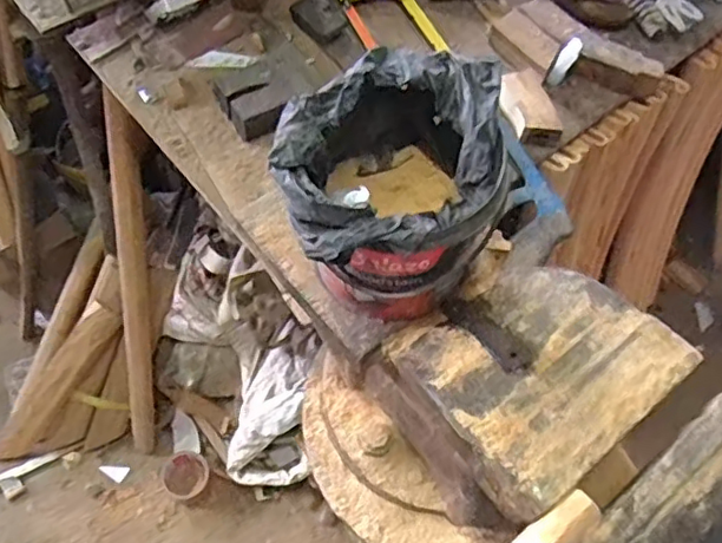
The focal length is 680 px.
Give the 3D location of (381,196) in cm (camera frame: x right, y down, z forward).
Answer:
(1.4, -5.2, 47.5)

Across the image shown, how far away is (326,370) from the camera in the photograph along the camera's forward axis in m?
0.596

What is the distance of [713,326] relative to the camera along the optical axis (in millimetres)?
1531

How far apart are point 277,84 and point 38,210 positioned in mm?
694

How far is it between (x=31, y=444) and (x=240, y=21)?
92.1 centimetres

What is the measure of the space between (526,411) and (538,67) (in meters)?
0.532

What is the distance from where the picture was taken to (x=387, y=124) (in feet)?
1.473

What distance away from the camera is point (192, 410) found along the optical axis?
124.7 cm

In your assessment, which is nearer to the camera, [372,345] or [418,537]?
[372,345]

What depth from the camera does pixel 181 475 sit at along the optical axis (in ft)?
4.114

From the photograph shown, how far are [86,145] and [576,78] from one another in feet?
2.405

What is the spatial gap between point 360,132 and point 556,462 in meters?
0.242

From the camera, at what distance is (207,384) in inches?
47.36

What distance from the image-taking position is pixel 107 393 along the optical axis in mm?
1240

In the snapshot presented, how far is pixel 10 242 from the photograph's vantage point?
1.222 metres

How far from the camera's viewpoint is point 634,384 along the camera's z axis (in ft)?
1.306

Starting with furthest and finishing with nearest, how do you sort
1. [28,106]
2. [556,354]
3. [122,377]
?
1. [122,377]
2. [28,106]
3. [556,354]

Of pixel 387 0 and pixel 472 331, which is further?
pixel 387 0

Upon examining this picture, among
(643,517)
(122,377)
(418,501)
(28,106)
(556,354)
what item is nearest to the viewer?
(643,517)

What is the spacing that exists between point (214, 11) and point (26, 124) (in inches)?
16.29

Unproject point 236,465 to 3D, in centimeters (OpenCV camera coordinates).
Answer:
(-21.4, 33.3, 116.3)

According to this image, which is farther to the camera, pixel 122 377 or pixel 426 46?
pixel 122 377

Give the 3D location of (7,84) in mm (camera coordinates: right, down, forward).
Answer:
(-512, -271, 981)
